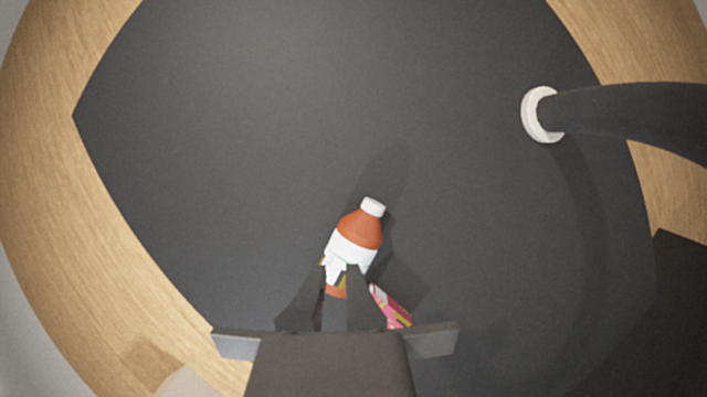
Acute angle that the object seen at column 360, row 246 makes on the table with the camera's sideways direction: 64°
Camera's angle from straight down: 10°
